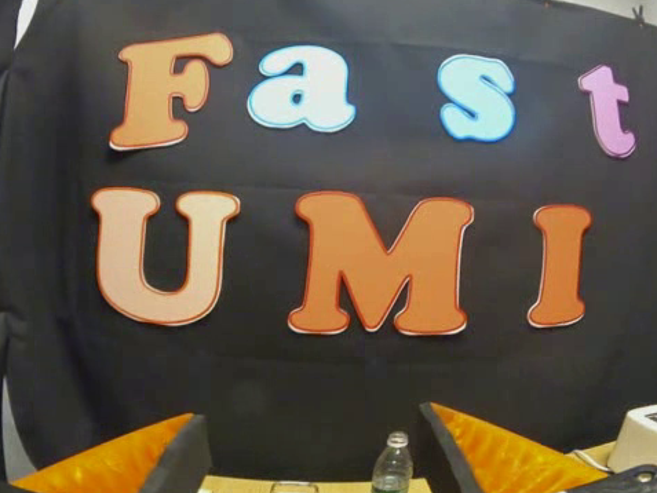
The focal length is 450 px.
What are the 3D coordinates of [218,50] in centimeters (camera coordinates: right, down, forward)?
(-22.5, -45.7, 80.4)

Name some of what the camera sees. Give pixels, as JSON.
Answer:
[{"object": "clear plastic bottle", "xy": [390, 475]}]

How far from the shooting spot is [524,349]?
0.844 m

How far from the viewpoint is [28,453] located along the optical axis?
0.726 m

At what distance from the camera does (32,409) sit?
2.460ft

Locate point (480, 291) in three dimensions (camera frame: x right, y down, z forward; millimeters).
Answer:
(302, 106, 840)

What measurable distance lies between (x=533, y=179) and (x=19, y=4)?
140.4 cm

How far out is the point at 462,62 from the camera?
83.1cm

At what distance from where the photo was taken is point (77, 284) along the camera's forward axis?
817mm

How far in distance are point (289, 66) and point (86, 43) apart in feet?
1.614

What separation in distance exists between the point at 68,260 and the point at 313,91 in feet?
2.145

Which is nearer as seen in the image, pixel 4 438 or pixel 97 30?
pixel 4 438

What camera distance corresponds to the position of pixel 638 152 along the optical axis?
0.851 m

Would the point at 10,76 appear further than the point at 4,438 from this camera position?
Yes

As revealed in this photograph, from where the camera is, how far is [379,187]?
2.719ft

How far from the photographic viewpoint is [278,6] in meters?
0.825

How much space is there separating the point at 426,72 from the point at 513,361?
0.710 m
